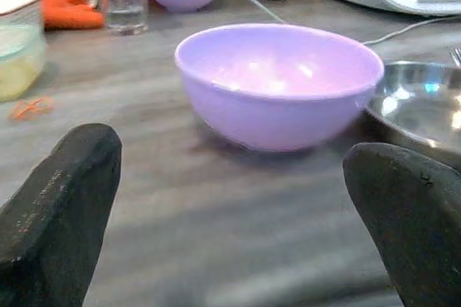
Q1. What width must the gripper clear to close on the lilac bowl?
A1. I'd say 11.7 cm.

